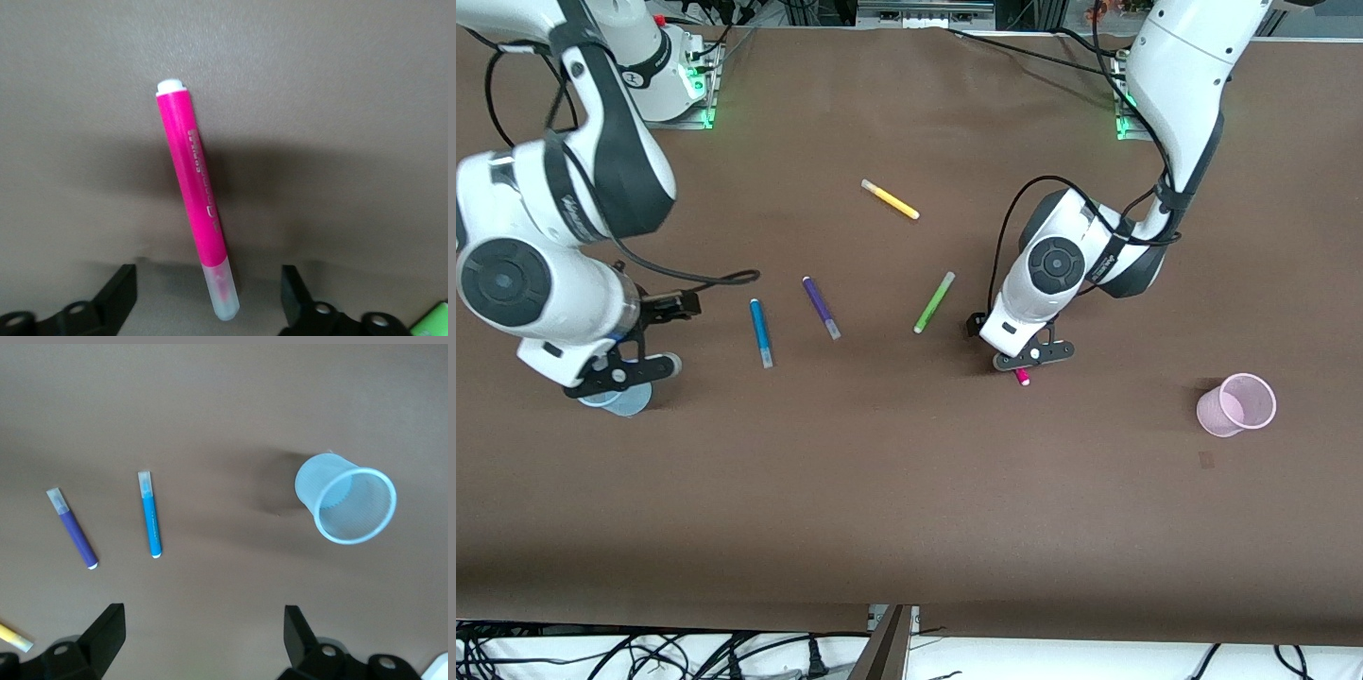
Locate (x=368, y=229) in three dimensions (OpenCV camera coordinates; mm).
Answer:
(83, 34, 157)

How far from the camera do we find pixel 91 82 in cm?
13.5

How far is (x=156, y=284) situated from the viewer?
162mm

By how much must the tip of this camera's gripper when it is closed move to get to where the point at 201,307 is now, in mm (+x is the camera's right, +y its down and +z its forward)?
(-5, 22, 2)

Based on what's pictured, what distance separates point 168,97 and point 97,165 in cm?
5.6

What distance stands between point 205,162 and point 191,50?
0.06m

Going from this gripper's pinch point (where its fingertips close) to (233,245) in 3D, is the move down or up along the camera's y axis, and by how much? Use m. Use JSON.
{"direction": "up", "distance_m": 0.019}

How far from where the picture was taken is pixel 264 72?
136 millimetres

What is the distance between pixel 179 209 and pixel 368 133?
0.11 m

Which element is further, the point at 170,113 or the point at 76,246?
the point at 76,246

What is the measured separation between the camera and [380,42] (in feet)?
0.44

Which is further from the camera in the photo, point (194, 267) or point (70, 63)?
point (194, 267)

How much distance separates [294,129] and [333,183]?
0.04 meters

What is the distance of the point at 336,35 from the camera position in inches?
5.23

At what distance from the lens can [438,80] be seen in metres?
0.14

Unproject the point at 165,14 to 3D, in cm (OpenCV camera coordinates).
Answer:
(-2.9, -7.5, 12.9)

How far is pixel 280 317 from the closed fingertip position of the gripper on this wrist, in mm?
54

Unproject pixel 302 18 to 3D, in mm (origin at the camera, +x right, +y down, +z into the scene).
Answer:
(37, -74, 131)

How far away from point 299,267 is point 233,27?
13.7 cm

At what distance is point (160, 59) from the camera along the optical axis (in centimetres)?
13.4

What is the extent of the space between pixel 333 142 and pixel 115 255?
0.14m

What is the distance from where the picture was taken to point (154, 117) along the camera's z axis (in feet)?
0.46

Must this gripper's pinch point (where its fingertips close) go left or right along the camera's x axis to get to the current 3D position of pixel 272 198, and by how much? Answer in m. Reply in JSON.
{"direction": "right", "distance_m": 0.036}

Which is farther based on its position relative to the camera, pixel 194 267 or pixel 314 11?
pixel 194 267

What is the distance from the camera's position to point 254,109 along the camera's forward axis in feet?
0.46
